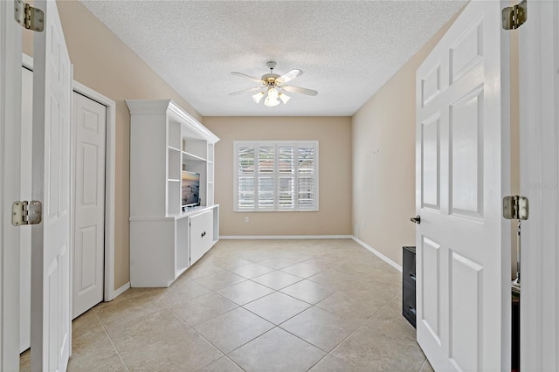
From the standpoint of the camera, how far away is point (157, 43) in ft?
9.66

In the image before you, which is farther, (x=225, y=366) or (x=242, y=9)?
(x=242, y=9)

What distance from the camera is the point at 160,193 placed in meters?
3.06

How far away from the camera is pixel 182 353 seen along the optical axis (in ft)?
5.92

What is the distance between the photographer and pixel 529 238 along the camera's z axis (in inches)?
36.4

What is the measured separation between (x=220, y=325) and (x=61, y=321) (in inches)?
43.0

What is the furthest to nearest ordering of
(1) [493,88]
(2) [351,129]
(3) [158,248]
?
(2) [351,129] > (3) [158,248] > (1) [493,88]

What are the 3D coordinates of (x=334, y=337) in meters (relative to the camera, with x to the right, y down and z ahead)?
(0.41, 1.14, 1.99)

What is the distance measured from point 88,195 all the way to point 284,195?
158 inches

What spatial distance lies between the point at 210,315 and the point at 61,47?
2.17m

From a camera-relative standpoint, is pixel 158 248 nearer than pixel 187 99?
Yes

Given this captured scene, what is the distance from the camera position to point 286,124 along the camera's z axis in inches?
236

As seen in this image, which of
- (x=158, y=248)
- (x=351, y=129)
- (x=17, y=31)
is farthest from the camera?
(x=351, y=129)

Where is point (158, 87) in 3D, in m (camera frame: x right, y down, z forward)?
(-1.73, -1.40, 3.78)

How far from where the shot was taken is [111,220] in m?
2.69

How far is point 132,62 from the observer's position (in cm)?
313

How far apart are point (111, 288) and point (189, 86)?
3.05m

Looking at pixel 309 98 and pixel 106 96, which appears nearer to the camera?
pixel 106 96

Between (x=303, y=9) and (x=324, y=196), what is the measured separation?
4.14 meters

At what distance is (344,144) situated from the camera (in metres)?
5.99

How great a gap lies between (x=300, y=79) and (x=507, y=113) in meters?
3.28

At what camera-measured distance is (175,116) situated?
3277 millimetres

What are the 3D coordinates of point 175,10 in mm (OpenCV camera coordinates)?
(-946, -1587, 2398)
